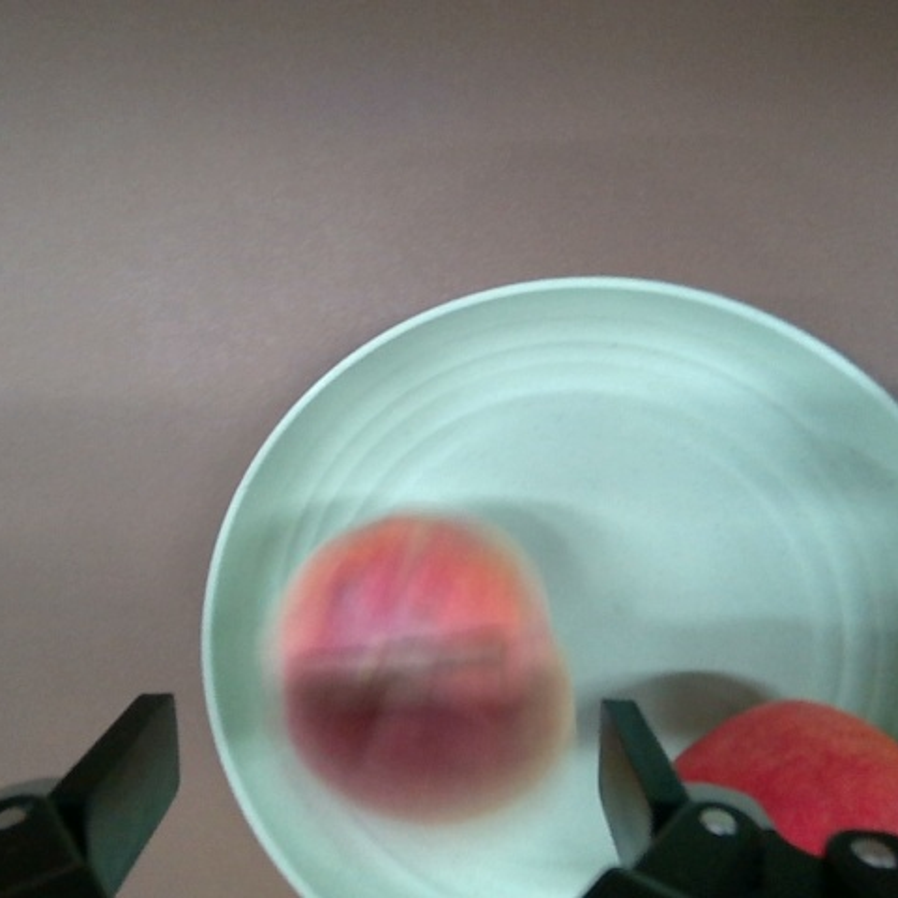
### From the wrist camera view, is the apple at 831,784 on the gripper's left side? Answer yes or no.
No.

